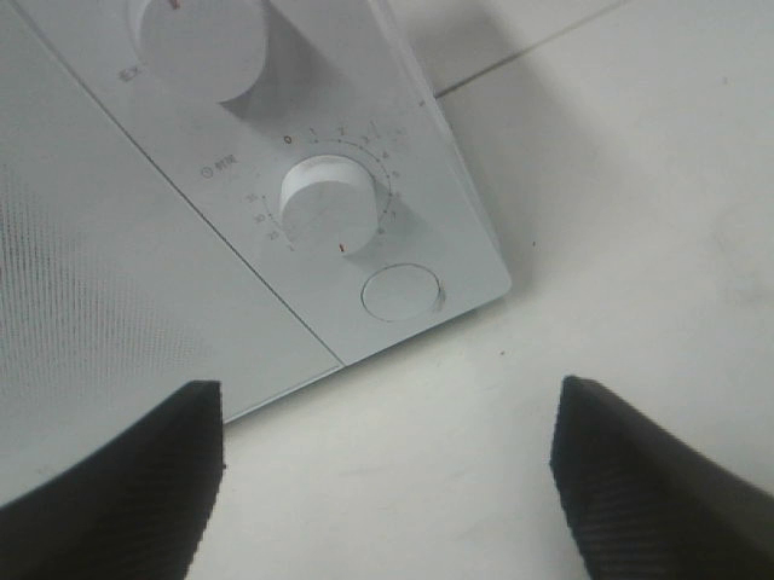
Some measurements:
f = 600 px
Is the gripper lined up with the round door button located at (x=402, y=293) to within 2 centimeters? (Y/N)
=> N.
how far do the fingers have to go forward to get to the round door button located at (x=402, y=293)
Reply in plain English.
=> 14.7 centimeters.
